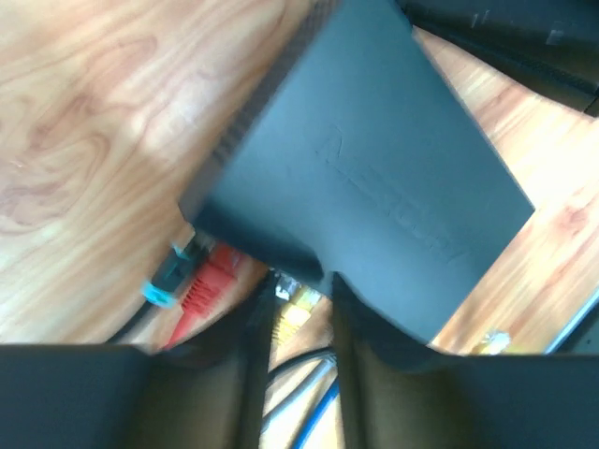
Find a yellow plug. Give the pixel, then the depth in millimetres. (294, 309), 168 mm
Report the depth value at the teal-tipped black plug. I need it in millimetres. 145 mm
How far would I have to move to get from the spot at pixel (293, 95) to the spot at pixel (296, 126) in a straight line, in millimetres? 10 mm
